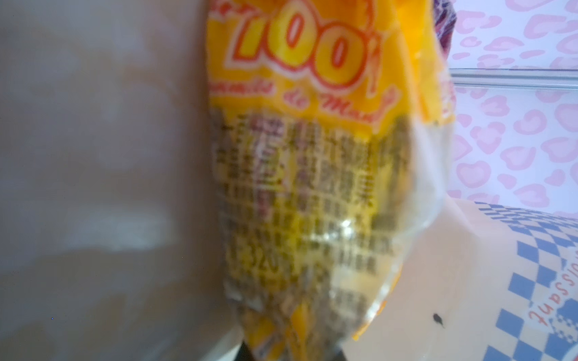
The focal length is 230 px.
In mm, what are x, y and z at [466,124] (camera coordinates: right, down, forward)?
(479, -143, 615)

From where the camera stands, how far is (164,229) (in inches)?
2.29

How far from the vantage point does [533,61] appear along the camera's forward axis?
0.506 m

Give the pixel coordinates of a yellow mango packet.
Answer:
[309,184]

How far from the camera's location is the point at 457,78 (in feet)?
1.981

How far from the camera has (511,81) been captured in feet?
1.812

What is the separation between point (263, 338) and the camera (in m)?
0.062

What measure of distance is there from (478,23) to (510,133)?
286mm

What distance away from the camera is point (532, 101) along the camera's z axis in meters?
0.552

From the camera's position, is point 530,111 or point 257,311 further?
point 530,111

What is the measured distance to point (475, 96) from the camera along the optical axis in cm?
60.7

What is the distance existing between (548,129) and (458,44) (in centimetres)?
28.9

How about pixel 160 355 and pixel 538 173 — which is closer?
pixel 160 355

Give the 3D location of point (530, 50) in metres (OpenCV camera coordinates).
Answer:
(0.505, -0.255, 0.476)

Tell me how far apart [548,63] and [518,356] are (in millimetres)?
653

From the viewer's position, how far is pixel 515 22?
0.419 metres

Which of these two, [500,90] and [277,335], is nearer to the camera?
[277,335]

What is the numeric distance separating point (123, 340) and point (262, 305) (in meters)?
0.034
